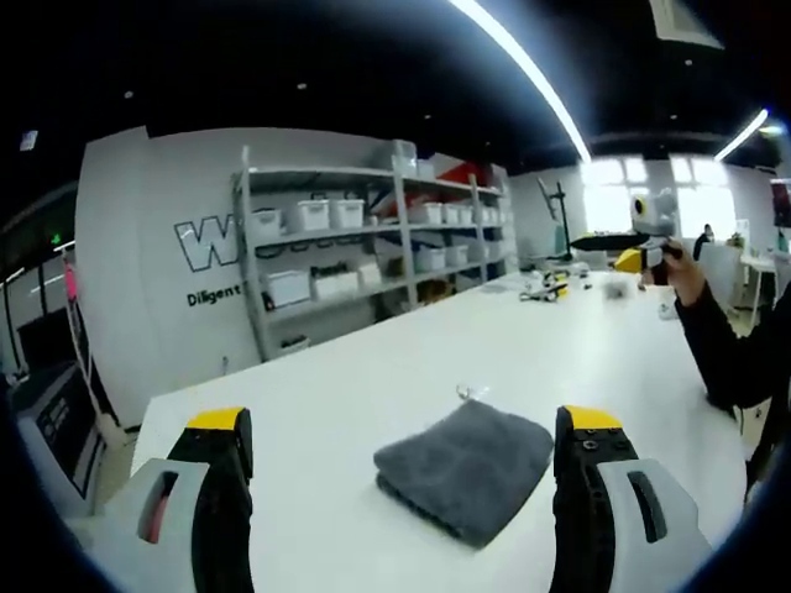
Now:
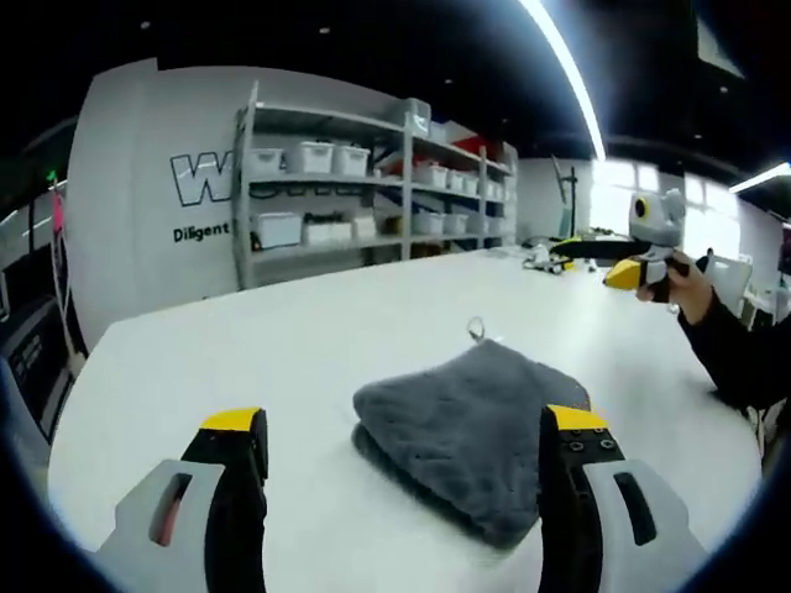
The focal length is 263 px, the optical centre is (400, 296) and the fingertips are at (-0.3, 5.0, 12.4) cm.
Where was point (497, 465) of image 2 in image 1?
[467, 489]
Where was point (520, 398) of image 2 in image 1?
[491, 446]
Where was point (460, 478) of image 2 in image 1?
[442, 500]
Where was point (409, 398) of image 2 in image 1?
[410, 454]
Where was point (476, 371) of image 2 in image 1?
[459, 428]
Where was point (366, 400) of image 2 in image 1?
[382, 459]
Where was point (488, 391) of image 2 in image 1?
[467, 442]
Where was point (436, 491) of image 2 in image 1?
[429, 509]
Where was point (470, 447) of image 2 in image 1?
[451, 481]
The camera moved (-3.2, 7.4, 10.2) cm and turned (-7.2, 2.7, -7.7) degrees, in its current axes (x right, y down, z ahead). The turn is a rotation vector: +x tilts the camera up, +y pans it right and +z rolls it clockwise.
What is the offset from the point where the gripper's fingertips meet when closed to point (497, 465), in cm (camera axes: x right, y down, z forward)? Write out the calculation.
In image 1: (467, 489)
Lens distortion: too large to triangulate
Depth ≈ 14.7 cm
Right of the camera ≈ 6.8 cm
Down from the camera ≈ 11.8 cm
From the fingertips = (right, down, depth) - fingertips = (6.8, 11.8, 14.7) - (-0.3, 5.0, 12.4) = (7.1, 6.8, 2.3) cm
Between the fingers? no
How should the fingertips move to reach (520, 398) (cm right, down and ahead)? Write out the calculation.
In image 1: (491, 446)
Lens distortion: large, but it mostly cancels out here
Corrected for the turn = (491, 446) rotated by (7.2, -2.7, 7.7) degrees = (455, 412)
Disparity in x = 455 - 520 = -65 px
Pixels from centre = 455 - 400 = 55 px
Depth = (focal length · move right - pixels from centre · move ahead) / disparity = (263 · (-3.2) - 55 · 10.2) / (-65) = (-841.6 - 561) / (-65) = -1402.6 / (-65) = 21.6 cm
Right of the camera ≈ 11.4 cm
Down from the camera ≈ 9.6 cm
From the fingertips = (right, down, depth) - fingertips = (11.4, 9.6, 21.6) - (-0.3, 5.0, 12.4) = (11.7, 4.6, 9.2) cm
Between the fingers? no
